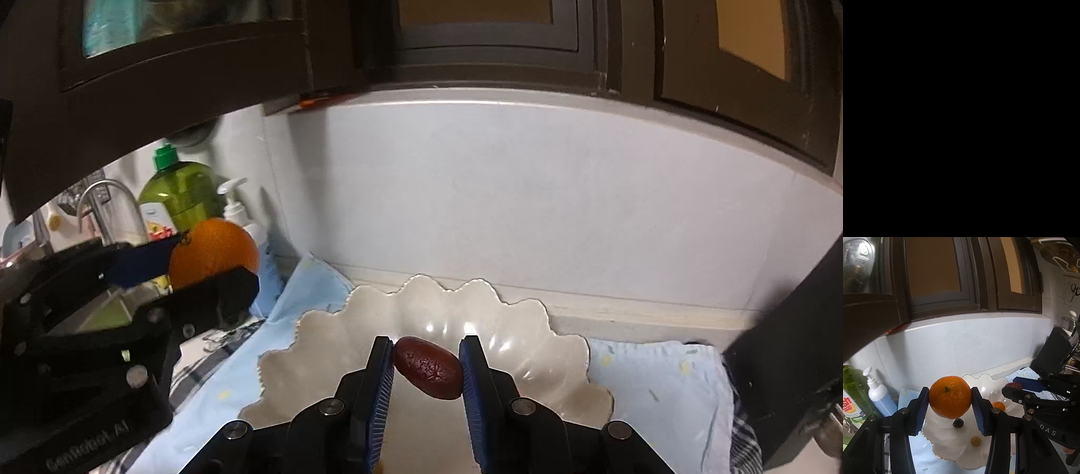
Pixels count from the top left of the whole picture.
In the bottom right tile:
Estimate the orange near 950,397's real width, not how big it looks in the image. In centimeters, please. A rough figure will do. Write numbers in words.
four centimetres
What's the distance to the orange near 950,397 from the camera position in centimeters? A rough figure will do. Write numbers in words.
ten centimetres
